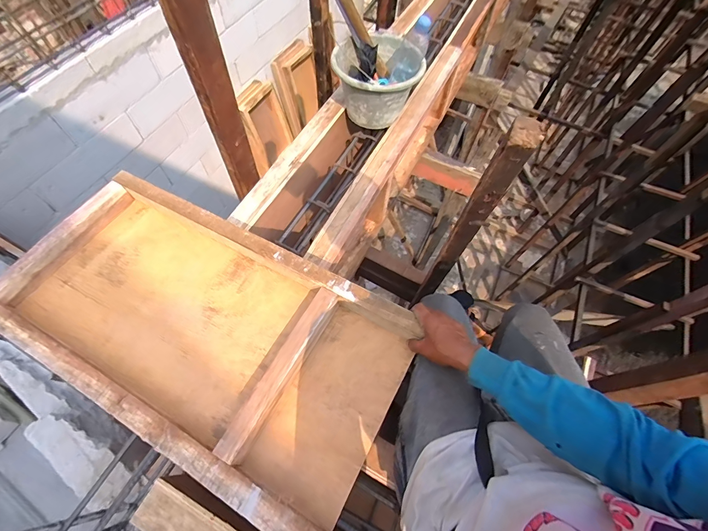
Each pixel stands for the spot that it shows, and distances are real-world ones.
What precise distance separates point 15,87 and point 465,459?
6.741 ft

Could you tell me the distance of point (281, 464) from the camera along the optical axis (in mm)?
550

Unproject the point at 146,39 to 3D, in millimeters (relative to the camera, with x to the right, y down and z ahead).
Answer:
(-1064, -1156, 1711)

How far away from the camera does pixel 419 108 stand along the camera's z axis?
3.373ft

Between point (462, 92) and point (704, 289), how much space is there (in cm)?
135.9

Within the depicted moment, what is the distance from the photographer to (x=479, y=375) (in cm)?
50.3

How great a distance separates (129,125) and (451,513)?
2272 millimetres

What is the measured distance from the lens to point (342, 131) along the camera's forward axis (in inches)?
41.42

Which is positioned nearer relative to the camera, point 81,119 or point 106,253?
point 106,253

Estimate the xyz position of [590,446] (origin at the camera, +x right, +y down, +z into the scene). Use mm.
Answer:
(281, 215, 397)

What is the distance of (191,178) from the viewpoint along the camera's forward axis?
2370 millimetres

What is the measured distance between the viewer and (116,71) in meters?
1.683

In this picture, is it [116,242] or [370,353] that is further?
[116,242]

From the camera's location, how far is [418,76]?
0.868 meters

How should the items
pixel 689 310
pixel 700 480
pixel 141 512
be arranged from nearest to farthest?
pixel 700 480 < pixel 141 512 < pixel 689 310

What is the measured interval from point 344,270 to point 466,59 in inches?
51.11

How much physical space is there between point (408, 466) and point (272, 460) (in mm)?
223

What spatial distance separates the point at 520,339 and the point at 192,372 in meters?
0.643

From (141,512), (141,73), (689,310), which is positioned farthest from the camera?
(141,73)

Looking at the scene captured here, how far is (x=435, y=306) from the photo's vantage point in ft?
2.369

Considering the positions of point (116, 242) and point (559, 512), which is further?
point (116, 242)

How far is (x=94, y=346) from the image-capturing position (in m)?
0.654

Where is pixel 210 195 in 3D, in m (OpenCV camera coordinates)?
(-1.103, -0.540, 2.563)
